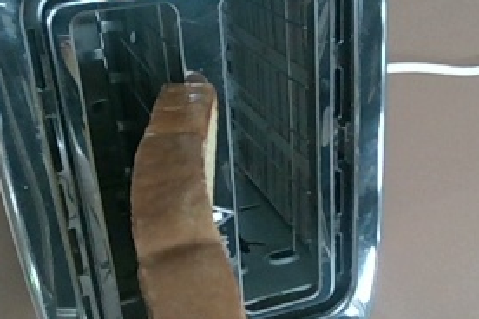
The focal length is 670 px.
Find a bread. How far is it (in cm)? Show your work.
Position in the image: (186, 278)
Edge pixels: (139, 268), (227, 256)
Size in pixels = √((227 − 139)² + (268 − 256)²) = 89 px
Physical size ≈ 1.9 cm
Depth = focal length × physical size / size in pixels = 670 × 1.9 / 89 = 14.3 cm
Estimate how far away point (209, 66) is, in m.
0.245
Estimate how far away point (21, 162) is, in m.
0.236
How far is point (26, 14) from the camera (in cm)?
21.6
